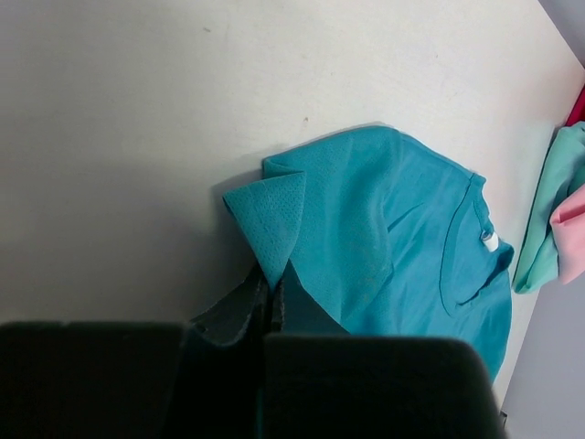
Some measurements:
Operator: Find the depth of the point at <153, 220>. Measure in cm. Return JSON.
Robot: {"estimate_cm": 11.5}
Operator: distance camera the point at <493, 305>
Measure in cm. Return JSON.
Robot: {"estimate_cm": 39.1}
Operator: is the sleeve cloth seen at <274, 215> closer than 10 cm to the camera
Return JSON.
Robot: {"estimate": false}
